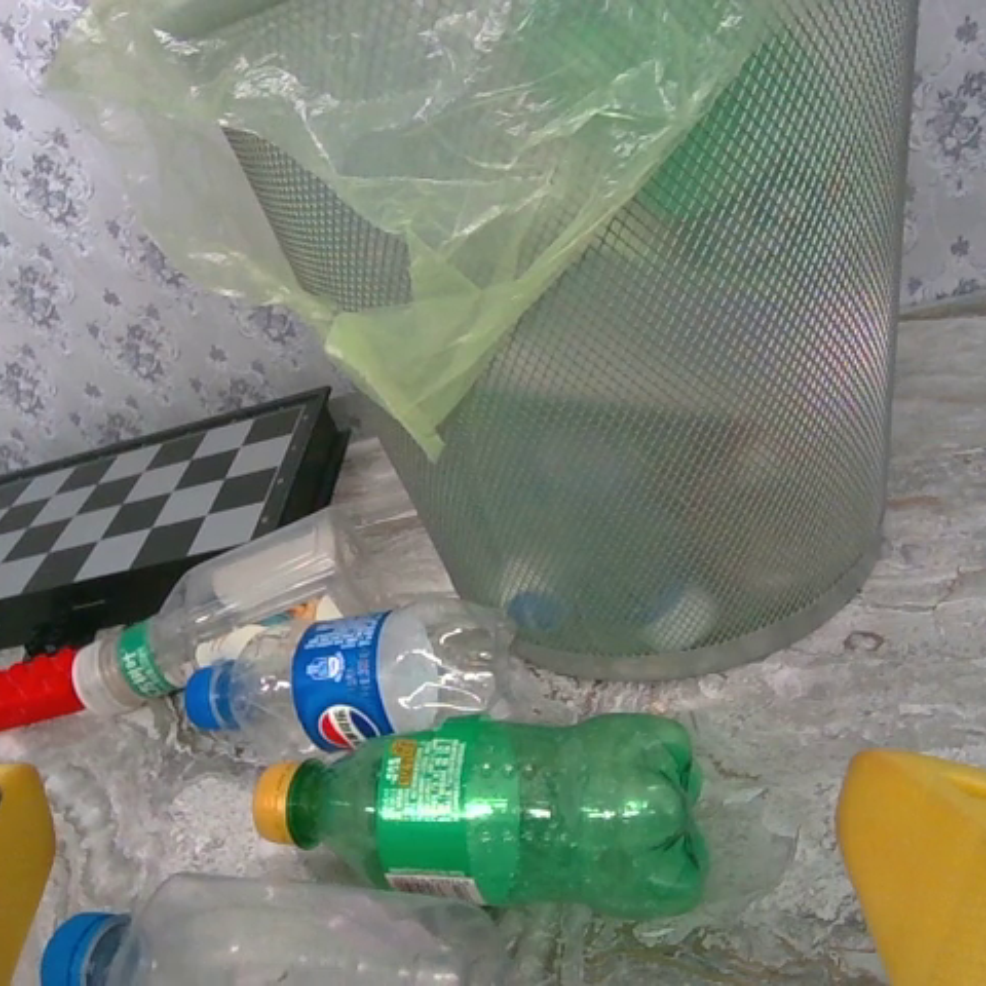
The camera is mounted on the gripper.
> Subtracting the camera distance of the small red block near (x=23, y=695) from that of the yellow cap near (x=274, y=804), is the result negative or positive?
Negative.
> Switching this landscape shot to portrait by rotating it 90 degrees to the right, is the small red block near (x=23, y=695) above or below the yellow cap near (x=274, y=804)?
Above.
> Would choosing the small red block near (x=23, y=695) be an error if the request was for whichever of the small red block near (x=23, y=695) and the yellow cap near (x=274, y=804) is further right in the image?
Yes.
